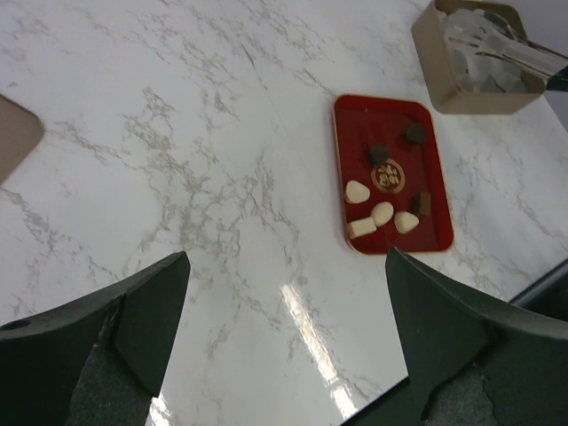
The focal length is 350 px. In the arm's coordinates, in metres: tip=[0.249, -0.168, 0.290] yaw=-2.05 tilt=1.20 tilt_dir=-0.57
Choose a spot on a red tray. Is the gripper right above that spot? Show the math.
Red tray: at (367, 122)
Where the gripper would land: (229, 301)
Error right in the image: about 0.193 m
Error up in the image: about 0.266 m
Image right, in the arm's axes = (cos(yaw), sin(yaw)) = (cos(-2.05), sin(-2.05)) = (-0.461, -0.887)
Image up, in the arm's axes = (-sin(yaw), cos(yaw)) = (0.887, -0.461)
Move = error right * image right + error up * image up = 0.193 * (-0.461, -0.887) + 0.266 * (0.887, -0.461) = (0.147, -0.294) m
New position = tip + move = (0.249, -0.168) + (0.147, -0.294) = (0.396, -0.462) m
Length of the move = sqrt(0.147^2 + (-0.294)^2) = 0.329 m
Lined up (within 0.02 m)? 0.329 >= 0.02, so no
